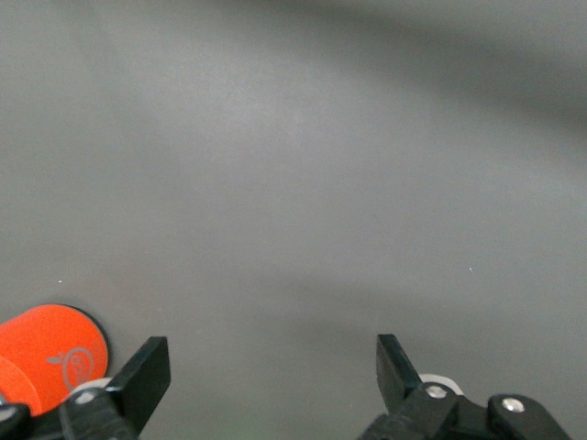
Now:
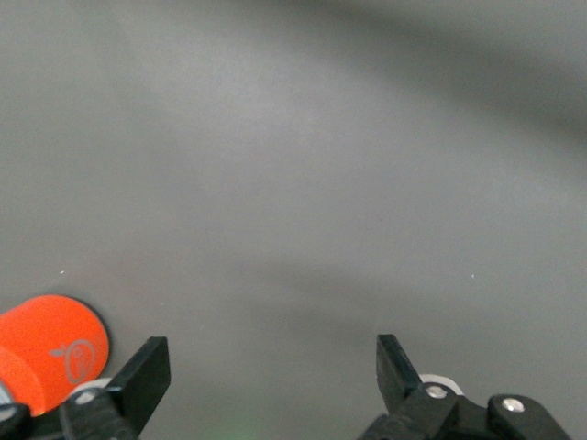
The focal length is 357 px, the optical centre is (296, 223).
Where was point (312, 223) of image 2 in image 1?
[305, 222]
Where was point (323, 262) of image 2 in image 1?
[318, 261]
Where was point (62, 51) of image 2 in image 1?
[54, 64]
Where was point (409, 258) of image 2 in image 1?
[405, 254]
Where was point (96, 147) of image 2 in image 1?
[90, 156]
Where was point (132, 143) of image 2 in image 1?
[124, 151]
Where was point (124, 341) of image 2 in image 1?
[122, 347]
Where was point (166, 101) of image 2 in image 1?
[156, 108]
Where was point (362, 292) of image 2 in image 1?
[359, 290]
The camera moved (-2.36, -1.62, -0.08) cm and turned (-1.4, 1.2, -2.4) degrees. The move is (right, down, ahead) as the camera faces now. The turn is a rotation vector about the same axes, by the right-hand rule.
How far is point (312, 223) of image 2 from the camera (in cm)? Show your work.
Match in image 1: (305, 222)
Lens distortion: small
With the camera's turn undone = (305, 222) rotated by (1.4, -1.2, 2.4) degrees = (298, 213)
Parallax in x = 298 - 312 = -14 px
Pixels from centre = 298 - 296 = 2 px
Depth = (focal length × move right - pixels from centre × move ahead) / parallax = (357 × (-2.36) - 2 × (-0.08)) / (-14) = (-842.52 - (-0.16)) / (-14) = -842.36 / (-14) = 60.2 cm
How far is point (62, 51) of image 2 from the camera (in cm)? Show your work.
Match in image 1: (54, 64)
Lens distortion: small
With the camera's turn undone = (54, 64) rotated by (1.4, -1.2, 2.4) degrees = (47, 41)
Parallax in x = 47 - 62 = -15 px
Pixels from centre = 47 - 296 = -249 px
Depth = (focal length × move right - pixels from centre × move ahead) / parallax = (357 × (-2.36) - (-249) × (-0.08)) / (-15) = (-842.52 - 19.92) / (-15) = -862.44 / (-15) = 57.5 cm
